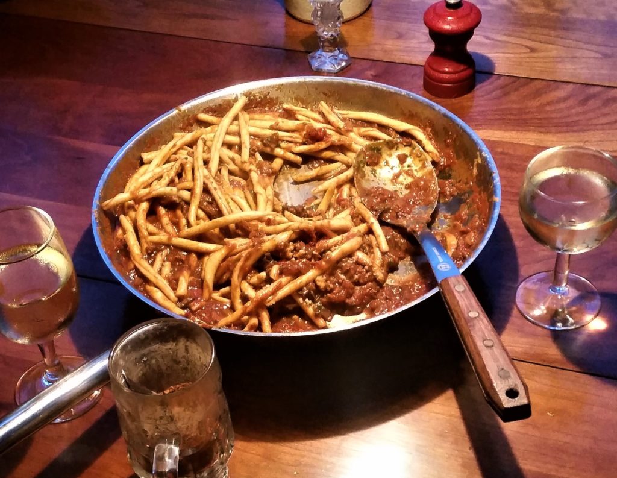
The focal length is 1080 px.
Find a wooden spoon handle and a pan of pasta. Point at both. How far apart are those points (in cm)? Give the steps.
Wooden spoon handle: pixel (486, 351), depth ≈ 66.5 cm
Pan of pasta: pixel (284, 206), depth ≈ 88.3 cm
Gap in the image plane ≈ 16.1 cm
Depth gap = 88.3 − 66.5 = 21.8 cm
Total distance = √(gap in the image plane² + depth gap²) = √(16.1² + 21.8²) = 27.1 cm
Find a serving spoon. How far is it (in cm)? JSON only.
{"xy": [413, 211], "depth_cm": 85.1}
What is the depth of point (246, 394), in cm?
76.0
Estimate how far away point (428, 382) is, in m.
0.757
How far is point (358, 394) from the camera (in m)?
0.755
